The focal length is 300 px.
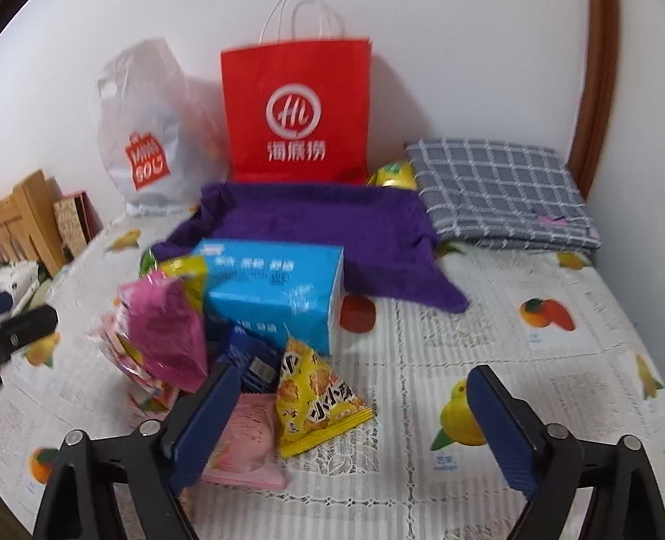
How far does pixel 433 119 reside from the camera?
49.6 centimetres

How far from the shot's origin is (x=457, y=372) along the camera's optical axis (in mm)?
235

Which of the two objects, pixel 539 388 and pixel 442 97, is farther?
pixel 442 97

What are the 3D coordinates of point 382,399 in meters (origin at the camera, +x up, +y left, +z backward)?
(-0.102, -0.038, -0.221)

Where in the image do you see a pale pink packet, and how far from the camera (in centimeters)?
(244, 440), 17.1 centimeters

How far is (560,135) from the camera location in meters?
0.46

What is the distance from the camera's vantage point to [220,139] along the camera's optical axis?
1.616 ft

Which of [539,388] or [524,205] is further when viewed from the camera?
[524,205]

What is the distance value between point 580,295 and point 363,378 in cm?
31.6

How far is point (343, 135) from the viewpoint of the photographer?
42.8 centimetres

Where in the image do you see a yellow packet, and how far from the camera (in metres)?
(318, 396), 0.188 metres

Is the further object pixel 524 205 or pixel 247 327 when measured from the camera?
pixel 524 205

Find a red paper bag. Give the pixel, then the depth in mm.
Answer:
[298,113], 411 mm

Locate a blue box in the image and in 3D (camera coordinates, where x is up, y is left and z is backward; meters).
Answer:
[274, 289], at (-0.015, 0.047, -0.241)

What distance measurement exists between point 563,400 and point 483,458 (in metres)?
0.10

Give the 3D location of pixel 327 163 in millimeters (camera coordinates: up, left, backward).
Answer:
(168, 10, -459)

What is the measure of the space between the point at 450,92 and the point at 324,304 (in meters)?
0.48

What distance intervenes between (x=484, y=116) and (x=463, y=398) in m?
0.52

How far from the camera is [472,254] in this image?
0.37 metres

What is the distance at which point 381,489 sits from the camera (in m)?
0.16

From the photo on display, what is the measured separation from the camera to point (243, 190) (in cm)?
48.8
